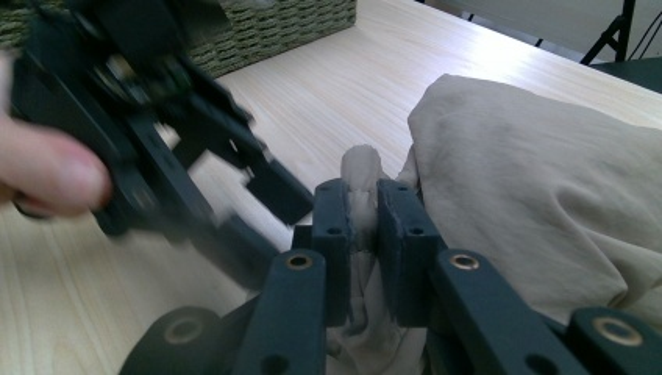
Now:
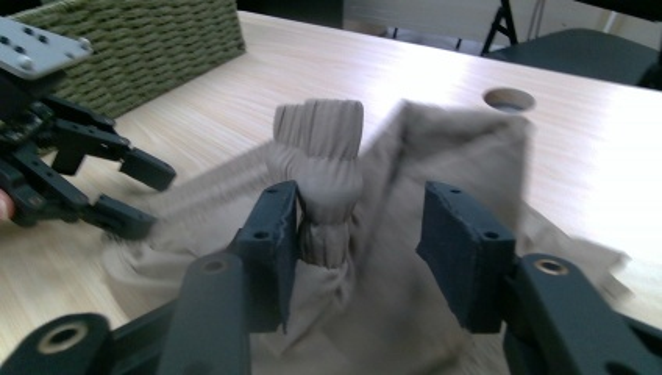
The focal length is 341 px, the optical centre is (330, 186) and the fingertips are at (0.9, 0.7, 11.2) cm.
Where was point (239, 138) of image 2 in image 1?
[356, 132]
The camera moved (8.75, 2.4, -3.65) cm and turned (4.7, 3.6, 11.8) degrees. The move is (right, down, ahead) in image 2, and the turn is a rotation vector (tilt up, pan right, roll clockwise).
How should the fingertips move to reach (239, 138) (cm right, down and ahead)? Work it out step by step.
In image 1: (356, 132)
Lens distortion: small
Corrected for the turn = (356, 132) rotated by (-4.7, -3.6, -11.8) degrees = (326, 158)
Disparity in x = 326 - 239 = 87 px
Pixels from centre = 326 - 330 = -4 px
Depth = (focal length * move right - pixels from centre * move ahead) / disparity = (341 * 8.75 - (-4) * (-3.65)) / 87 = (2983.75 - 14.6) / 87 = 2969.15 / 87 = 34.1 cm
Right of the camera = (x - centre x) * depth / focal length = (239 - 330) * 34.1 / 341 = -9.1 cm
Down from the camera = (y - centre y) * depth / focal length = (138 - 186) * 34.1 / 341 = -4.8 cm
Offset = (right, down, depth) - fingertips = (-9.1, -4.8, 34.1) - (0.9, 0.7, 11.2) = (-10.0, -5.5, 22.9) cm
If I closed now, would that point be between the fingertips? no
